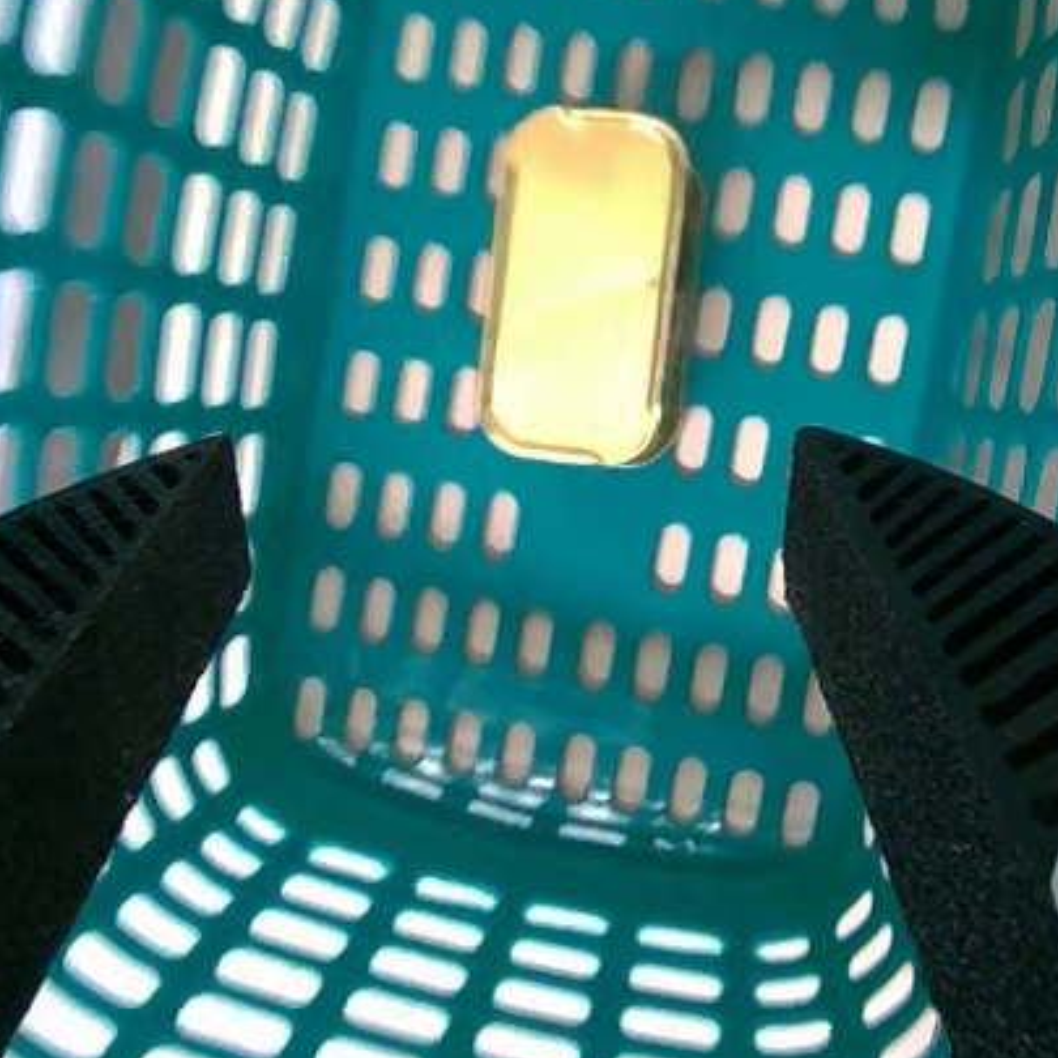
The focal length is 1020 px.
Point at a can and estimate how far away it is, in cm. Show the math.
Location: (583, 291)
Edges: (576, 464), (604, 107)
Size in pixels = √((604 - 576)² + (464 - 107)²) = 358 px
True size ≈ 9.7 cm
Depth = focal length · true size / size in pixels = 1020 · 9.7 / 358 = 27.6 cm
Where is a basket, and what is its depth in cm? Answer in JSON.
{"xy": [604, 881], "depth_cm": 31.5}
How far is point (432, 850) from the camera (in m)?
0.320
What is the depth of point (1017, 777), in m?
0.078
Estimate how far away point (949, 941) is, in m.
0.087
